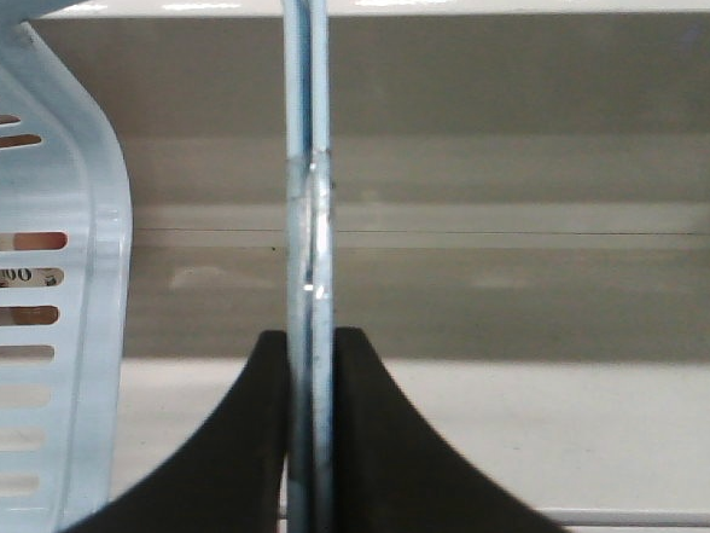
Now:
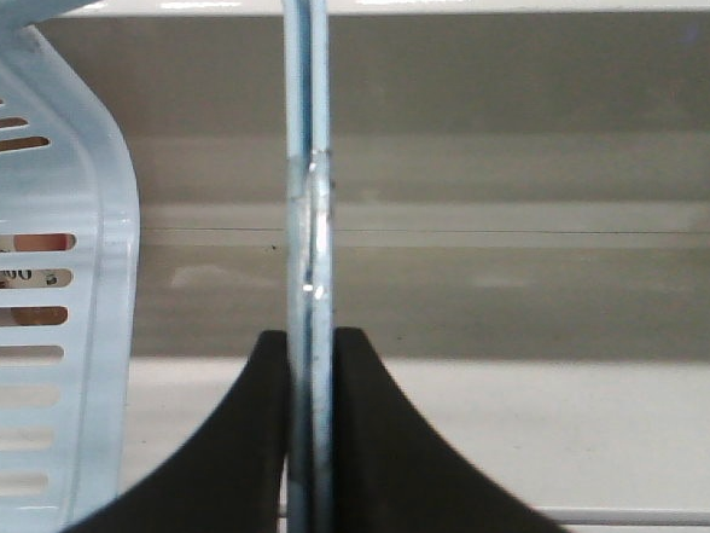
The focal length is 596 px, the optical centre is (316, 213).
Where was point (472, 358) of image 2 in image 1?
[472, 359]
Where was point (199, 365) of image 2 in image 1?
[198, 366]
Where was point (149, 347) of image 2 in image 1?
[147, 348]
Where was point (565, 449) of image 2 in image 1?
[565, 450]
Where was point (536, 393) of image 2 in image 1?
[536, 394]
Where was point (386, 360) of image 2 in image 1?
[386, 360]
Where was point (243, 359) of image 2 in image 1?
[242, 360]
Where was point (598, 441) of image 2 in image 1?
[597, 443]
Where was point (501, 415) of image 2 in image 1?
[500, 416]
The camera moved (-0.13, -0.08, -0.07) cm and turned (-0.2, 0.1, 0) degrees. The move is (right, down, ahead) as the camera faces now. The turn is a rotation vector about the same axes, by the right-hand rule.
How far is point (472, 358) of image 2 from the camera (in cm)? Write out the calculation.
Match in image 1: (472, 359)
Lens distortion: small
Corrected for the turn = (472, 359) rotated by (0.2, -0.1, 0) degrees = (471, 357)
Shift in x = 471 − 472 = -1 px, too small to triangulate
Depth by eye ≈ 46.9 cm
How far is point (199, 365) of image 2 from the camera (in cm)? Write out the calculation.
Match in image 1: (198, 366)
Lens distortion: small
Corrected for the turn = (198, 366) rotated by (0.2, -0.1, 0) degrees = (197, 364)
Shift in x = 197 − 199 = -2 px, too small to triangulate
Depth by eye ≈ 47.0 cm
